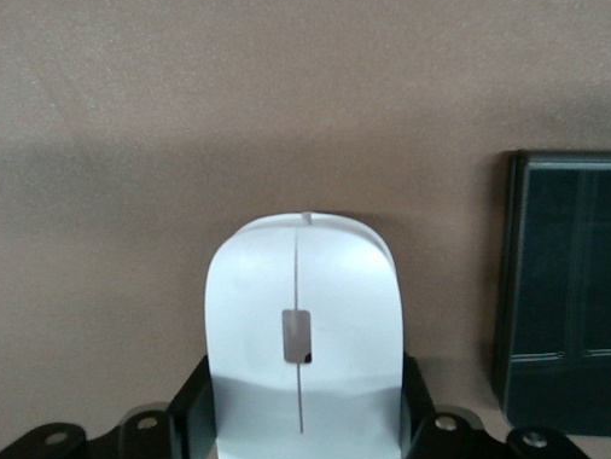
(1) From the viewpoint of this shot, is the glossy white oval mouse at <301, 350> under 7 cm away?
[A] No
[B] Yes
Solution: A
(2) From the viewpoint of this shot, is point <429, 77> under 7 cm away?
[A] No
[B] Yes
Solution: A
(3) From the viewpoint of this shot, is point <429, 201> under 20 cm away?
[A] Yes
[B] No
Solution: A
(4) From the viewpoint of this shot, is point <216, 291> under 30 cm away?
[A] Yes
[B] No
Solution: A
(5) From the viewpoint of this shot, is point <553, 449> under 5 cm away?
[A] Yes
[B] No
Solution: B
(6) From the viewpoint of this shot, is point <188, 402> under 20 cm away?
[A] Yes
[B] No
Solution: A
